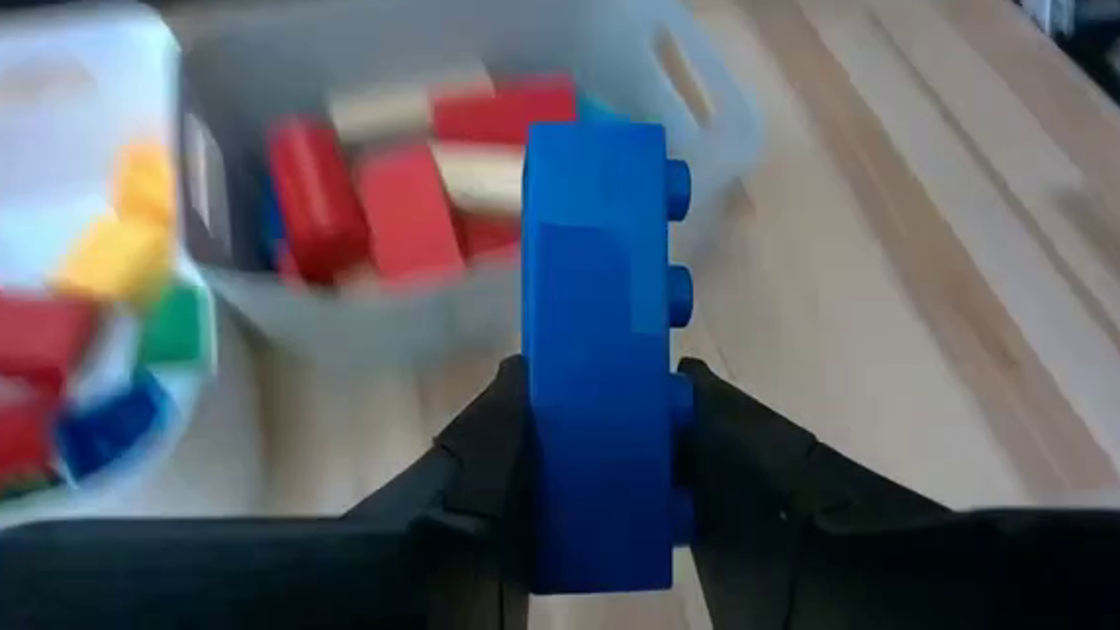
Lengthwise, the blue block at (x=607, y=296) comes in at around 6.2 cm.
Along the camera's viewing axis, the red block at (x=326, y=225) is 22.7 cm out.
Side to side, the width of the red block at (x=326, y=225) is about 2.8 cm.
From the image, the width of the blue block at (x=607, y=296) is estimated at 1.9 cm.
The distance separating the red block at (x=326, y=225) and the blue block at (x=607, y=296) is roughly 16.7 cm.
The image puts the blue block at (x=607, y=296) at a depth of 8.6 cm.
